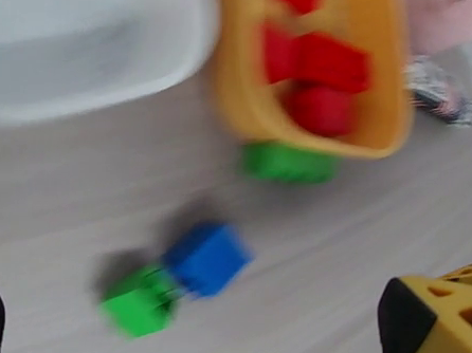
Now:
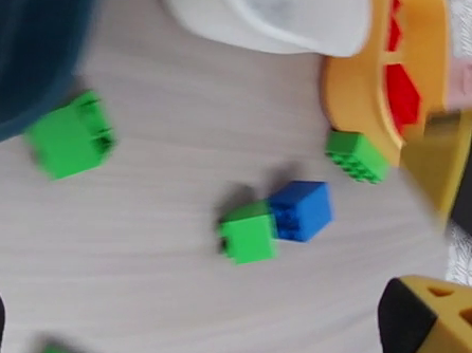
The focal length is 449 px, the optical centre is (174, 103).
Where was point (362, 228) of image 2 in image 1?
[340, 227]
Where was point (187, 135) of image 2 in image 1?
[30, 227]
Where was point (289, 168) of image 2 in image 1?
[191, 209]
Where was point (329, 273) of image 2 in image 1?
[298, 295]
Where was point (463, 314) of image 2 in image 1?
on the gripper
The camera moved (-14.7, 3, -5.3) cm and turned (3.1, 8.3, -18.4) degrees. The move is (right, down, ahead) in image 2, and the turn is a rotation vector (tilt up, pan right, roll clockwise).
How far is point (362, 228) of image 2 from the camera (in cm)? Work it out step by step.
Match in image 1: (340, 227)
Lens distortion: too large to triangulate
Estimated depth ≈ 42.0 cm
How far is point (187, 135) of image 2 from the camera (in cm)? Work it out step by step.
Match in image 1: (30, 227)
Lens distortion: too large to triangulate
Estimated depth ≈ 27.8 cm
